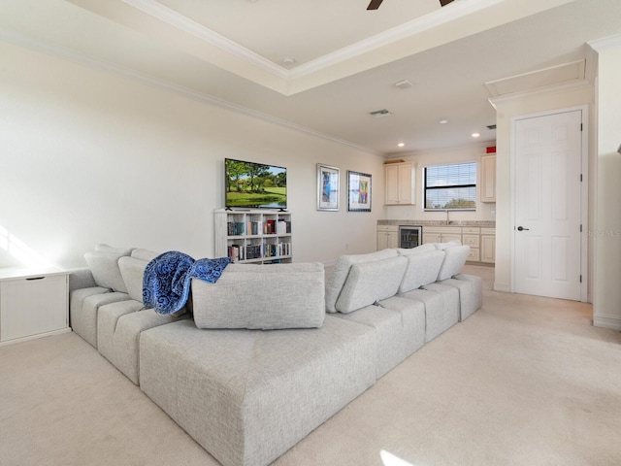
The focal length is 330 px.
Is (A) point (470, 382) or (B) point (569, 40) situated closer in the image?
(A) point (470, 382)

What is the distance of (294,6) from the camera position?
3.08 meters

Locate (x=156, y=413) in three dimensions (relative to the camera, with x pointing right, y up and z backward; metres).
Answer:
(-0.82, -0.96, -1.76)

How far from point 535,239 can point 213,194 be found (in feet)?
14.7

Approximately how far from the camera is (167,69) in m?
3.78

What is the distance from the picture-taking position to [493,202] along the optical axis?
23.6ft

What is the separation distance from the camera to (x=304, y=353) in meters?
1.59

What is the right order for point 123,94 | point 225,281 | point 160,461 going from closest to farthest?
point 160,461, point 225,281, point 123,94

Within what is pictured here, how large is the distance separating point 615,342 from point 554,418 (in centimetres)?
169

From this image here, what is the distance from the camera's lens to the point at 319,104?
493cm

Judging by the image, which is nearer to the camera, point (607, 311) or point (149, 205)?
point (607, 311)

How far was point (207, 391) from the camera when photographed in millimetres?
1401

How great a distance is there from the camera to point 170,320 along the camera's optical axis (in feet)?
6.96

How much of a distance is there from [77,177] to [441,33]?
4027 millimetres

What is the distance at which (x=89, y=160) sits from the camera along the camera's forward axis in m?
3.59

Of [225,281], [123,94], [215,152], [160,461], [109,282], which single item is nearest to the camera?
[160,461]

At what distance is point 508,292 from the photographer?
456 cm

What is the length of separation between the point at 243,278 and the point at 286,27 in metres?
2.89

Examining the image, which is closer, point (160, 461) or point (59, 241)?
point (160, 461)

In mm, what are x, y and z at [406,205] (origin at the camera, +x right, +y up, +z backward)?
(2476, 716, -8500)

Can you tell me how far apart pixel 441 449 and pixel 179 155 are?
4.24 m

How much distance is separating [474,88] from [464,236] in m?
3.75

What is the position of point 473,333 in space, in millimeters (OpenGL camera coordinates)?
(1470, -903, -2949)
